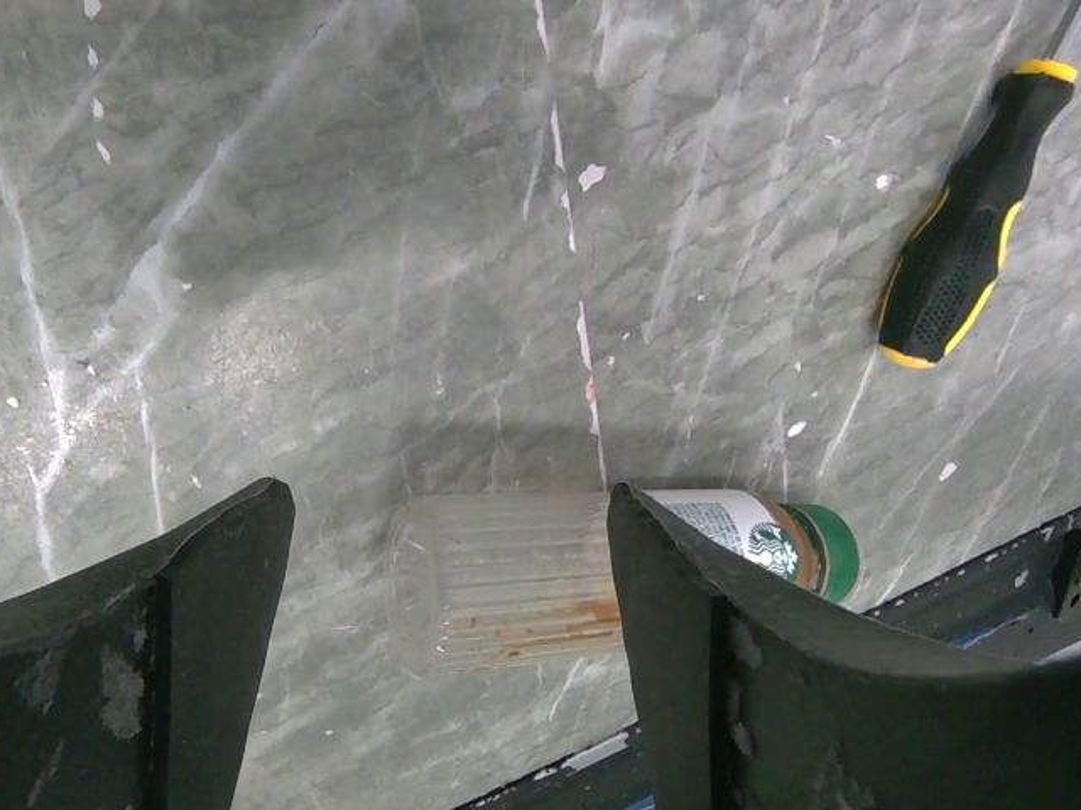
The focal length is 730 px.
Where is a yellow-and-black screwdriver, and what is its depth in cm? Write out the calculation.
Location: (950, 262)
Endpoints: (953, 164), (1023, 198)
Span in the image = √((1023 − 953)² + (198 − 164)²) = 78 px
True span ≈ 2.4 cm
Distance = focal length × true span ÷ span in the image = 730 × 2.4 ÷ 78 = 22.5 cm
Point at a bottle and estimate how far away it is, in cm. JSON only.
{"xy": [531, 608], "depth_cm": 20.9}
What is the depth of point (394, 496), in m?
0.23
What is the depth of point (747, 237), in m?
0.24
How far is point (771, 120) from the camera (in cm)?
21.9
